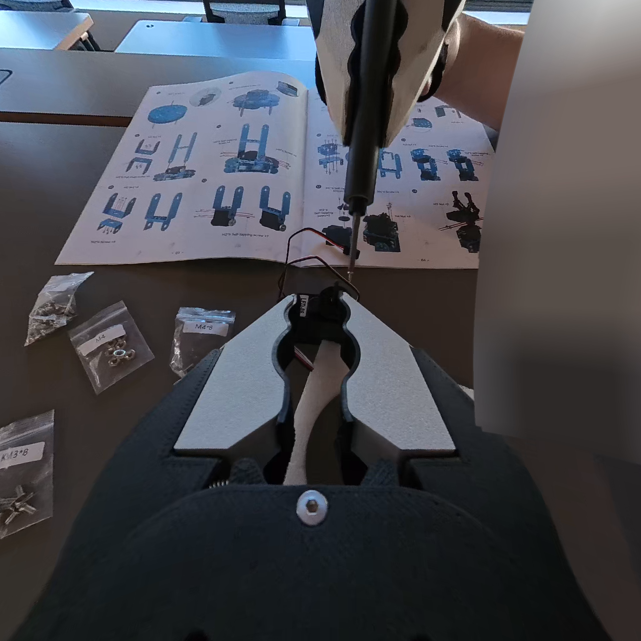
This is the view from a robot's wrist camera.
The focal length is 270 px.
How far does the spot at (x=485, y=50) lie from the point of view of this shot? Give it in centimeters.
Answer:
24.2cm
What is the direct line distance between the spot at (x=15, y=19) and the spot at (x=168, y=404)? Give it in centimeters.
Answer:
246.9cm
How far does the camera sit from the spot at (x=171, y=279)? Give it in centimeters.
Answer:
22.0cm
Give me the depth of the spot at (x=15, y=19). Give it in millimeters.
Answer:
1339mm
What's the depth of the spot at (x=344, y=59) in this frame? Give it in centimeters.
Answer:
14.4cm
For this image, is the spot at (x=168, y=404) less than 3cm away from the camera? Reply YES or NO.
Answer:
NO
